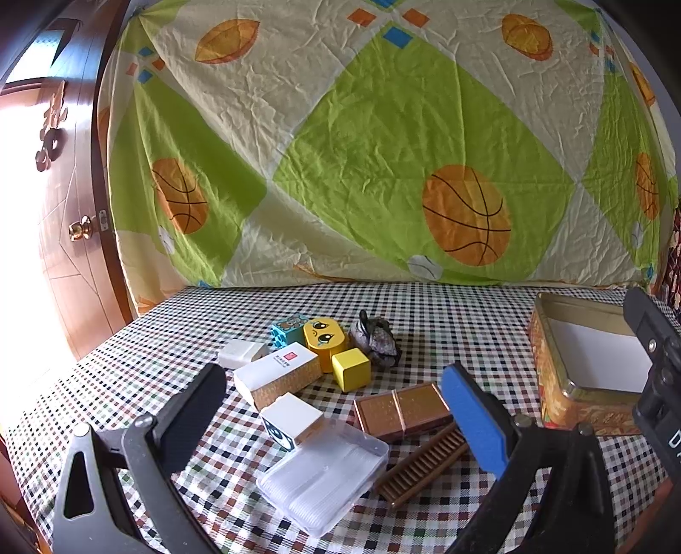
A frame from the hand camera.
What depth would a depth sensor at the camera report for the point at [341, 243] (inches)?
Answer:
17.1 inches
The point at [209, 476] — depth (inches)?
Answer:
5.7 inches
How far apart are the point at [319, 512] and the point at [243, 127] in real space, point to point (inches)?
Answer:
19.3 inches
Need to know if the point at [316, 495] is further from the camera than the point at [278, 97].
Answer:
nope
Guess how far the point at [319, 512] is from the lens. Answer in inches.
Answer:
4.3 inches
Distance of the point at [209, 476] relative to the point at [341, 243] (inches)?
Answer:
15.0 inches
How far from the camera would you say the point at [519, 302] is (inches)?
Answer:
13.7 inches
